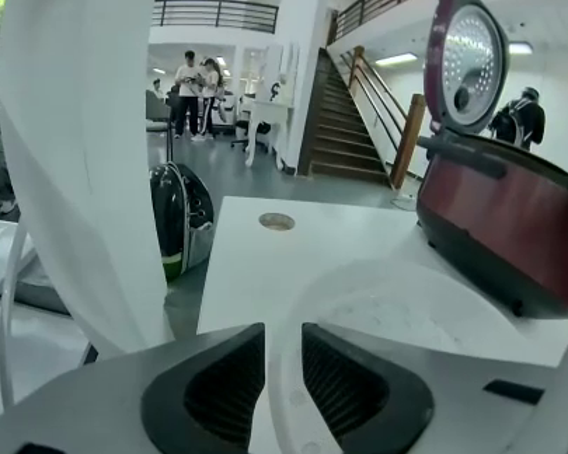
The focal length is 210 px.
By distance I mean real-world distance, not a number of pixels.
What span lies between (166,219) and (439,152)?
75.5 centimetres

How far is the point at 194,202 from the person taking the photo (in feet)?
2.44

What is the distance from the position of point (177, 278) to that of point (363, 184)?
2.45 meters

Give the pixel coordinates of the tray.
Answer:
[415, 290]

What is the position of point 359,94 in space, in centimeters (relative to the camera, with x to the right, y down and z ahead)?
(139.3, -242.3, 337.7)

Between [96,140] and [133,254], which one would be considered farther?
[133,254]

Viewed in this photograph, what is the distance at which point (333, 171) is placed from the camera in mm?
2630

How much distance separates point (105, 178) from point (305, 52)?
2.32 metres

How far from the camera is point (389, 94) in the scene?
263.7cm

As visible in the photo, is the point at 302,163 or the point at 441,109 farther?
the point at 302,163

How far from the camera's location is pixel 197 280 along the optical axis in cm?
79.7

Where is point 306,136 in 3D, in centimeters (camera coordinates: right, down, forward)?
(24.4, -97.8, 217.0)

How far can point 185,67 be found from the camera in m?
3.08

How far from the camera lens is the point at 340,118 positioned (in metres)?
3.12

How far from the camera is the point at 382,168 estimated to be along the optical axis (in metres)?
2.82

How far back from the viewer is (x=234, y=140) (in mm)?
3469

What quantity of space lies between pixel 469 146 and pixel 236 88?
16.678 ft

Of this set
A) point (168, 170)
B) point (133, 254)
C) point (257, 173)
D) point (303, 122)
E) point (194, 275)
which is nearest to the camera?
point (133, 254)
